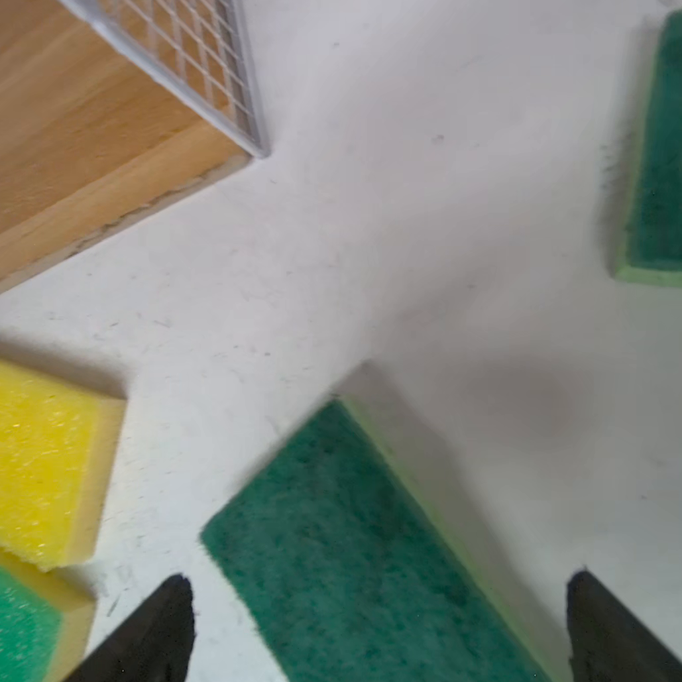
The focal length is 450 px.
[request] Suppose another picture is butted against this photo's right edge. Is the yellow sponge @ (12, 447) nearer that shared border than the opposite edge?
[A] no [B] yes
[reply] A
[request] Moving your eyes upward from the bottom of the picture, which do you hit first: the yellow sponge @ (12, 447) or the green sponge @ (401, 657)?
[A] the green sponge [B] the yellow sponge
[reply] A
[request] Looking from the bottom of the picture upward, is the green sponge @ (401, 657) seen later than the yellow sponge @ (12, 447)?
[A] yes [B] no
[reply] B
[request] If a scanner bar swept this photo starting at its right side, which would it pass over later, the green sponge @ (401, 657) or the yellow sponge @ (12, 447)?
[A] the green sponge [B] the yellow sponge
[reply] B
